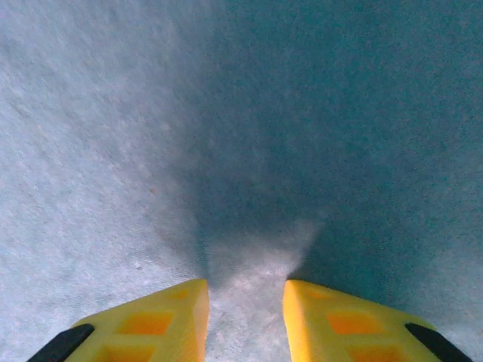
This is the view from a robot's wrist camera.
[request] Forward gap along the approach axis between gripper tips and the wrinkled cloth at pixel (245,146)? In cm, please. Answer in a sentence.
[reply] Along the tool axis, the wrinkled cloth at pixel (245,146) sits beyond the tool tip by 0.7 centimeters.
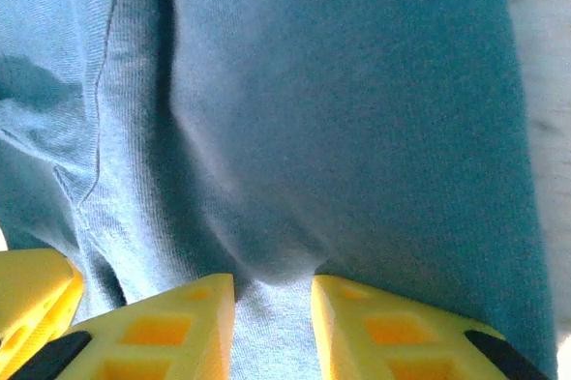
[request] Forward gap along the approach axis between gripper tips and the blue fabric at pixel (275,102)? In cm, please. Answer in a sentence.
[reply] Along the tool axis, the blue fabric at pixel (275,102) sits beyond the tool tip by 1.0 centimeters.
